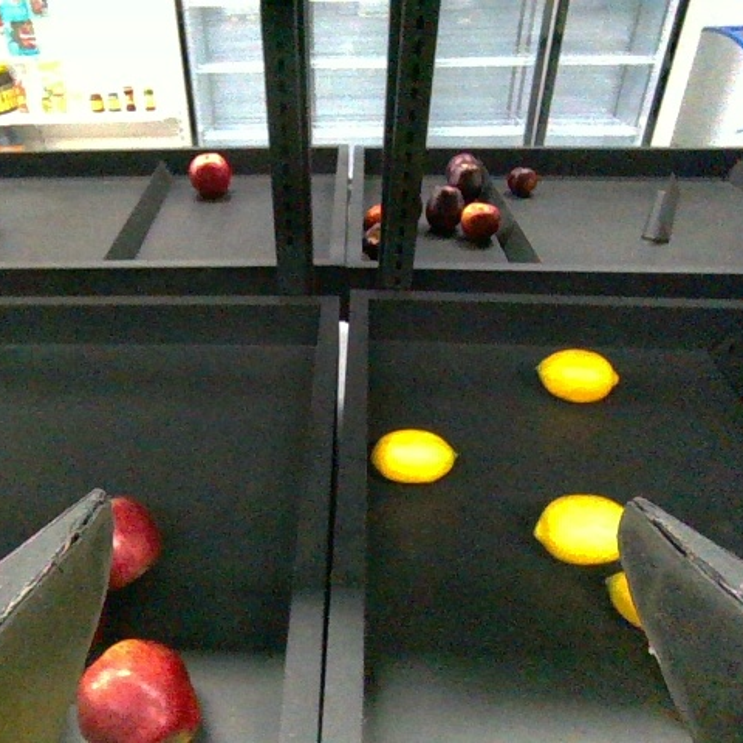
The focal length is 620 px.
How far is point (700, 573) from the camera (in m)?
0.082
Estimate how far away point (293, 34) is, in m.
0.725
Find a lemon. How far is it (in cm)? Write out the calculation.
Pixel: (409, 455)
Edge pixels: (414, 429), (414, 483)
Apparent span = 483 - 429 = 54 px
Physical span ≈ 5.9 cm
Depth = focal length · physical span / apparent span = 620 · 5.9 / 54 = 67.7 cm
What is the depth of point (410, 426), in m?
0.747
